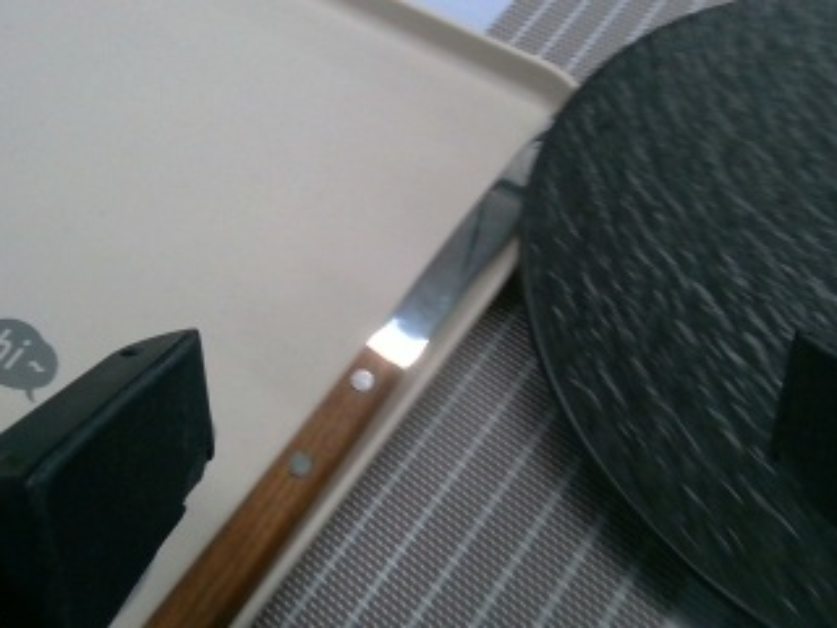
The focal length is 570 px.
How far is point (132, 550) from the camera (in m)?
0.069
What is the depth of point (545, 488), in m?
0.152
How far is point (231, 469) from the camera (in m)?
0.158
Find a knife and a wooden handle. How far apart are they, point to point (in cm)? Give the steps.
Knife: pixel (273, 516), depth ~ 14.0 cm
Wooden handle: pixel (207, 597), depth ~ 13.4 cm
Difference across the image ~ 2.2 cm
Depth difference = 14.0 - 13.4 = 0.6 cm
Total distance = sqrt(difference across the image**2 + depth difference**2) = sqrt(2.2**2 + 0.6**2) = 2.3 cm
